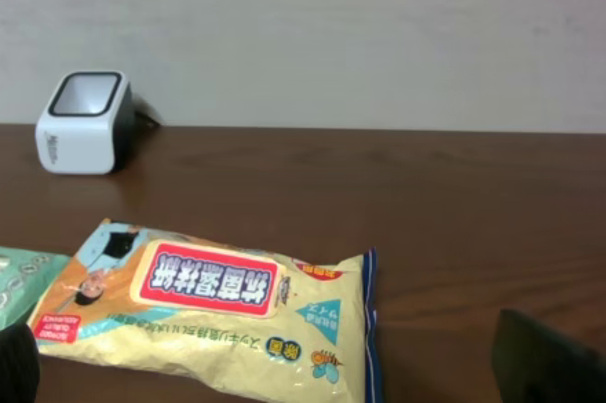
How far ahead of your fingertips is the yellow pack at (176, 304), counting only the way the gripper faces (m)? Looks like 0.146 m.
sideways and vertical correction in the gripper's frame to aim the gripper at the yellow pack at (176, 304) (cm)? The gripper should go 4.7 cm to the left and 10.1 cm down.
